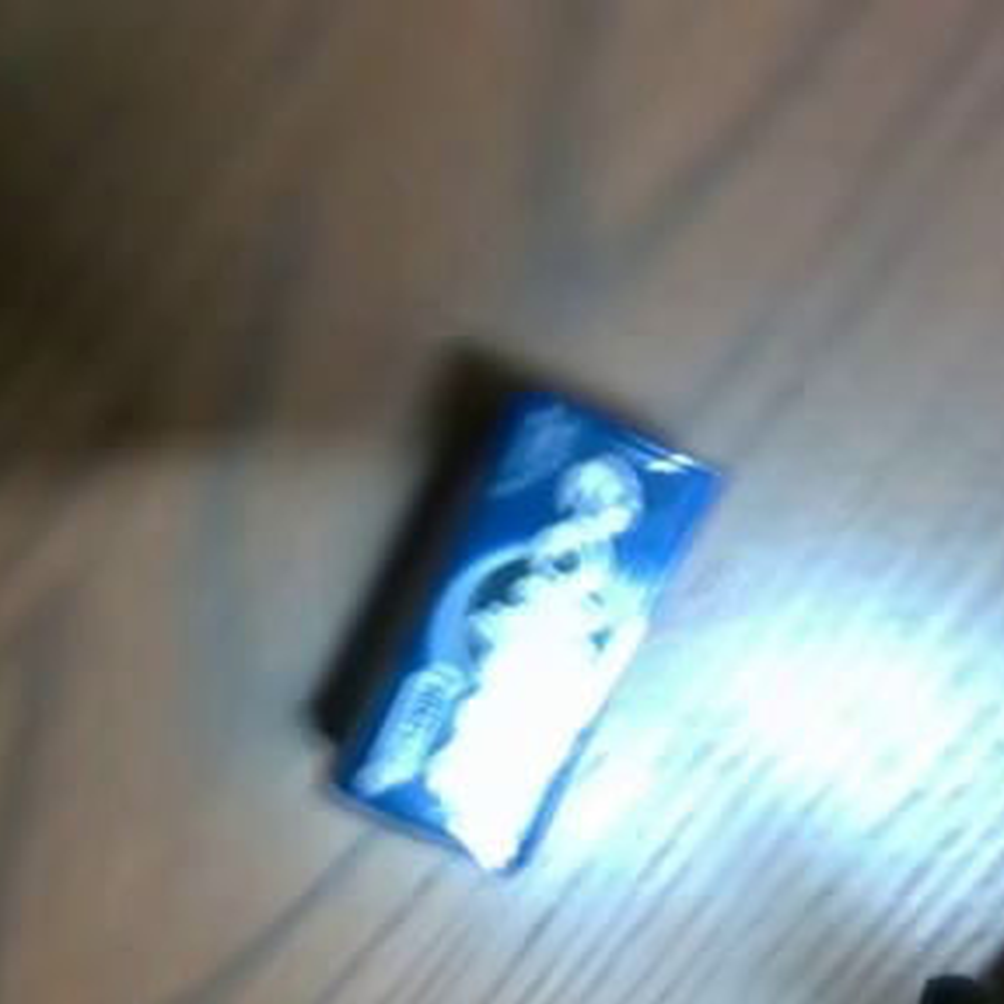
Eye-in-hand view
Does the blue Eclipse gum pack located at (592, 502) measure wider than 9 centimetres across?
no
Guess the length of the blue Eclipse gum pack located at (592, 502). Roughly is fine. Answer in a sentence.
Based on the photo, the length of the blue Eclipse gum pack located at (592, 502) is estimated at 7 centimetres.
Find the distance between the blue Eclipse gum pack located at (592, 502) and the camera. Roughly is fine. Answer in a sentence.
In this image, the depth of the blue Eclipse gum pack located at (592, 502) is roughly 18 centimetres.
